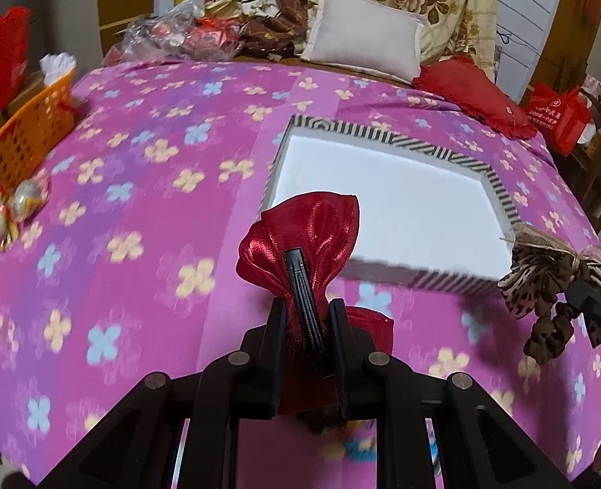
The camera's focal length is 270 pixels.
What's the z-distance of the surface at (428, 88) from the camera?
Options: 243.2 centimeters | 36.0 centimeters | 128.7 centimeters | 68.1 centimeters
68.1 centimeters
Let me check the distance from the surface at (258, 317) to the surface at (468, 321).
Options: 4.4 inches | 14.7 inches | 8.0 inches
8.0 inches
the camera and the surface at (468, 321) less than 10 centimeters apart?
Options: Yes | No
No
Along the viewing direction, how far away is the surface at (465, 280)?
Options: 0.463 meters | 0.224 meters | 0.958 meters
0.224 meters
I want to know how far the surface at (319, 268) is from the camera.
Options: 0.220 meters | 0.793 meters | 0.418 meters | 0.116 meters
0.116 meters
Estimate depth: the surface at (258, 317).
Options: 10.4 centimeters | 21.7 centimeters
21.7 centimeters
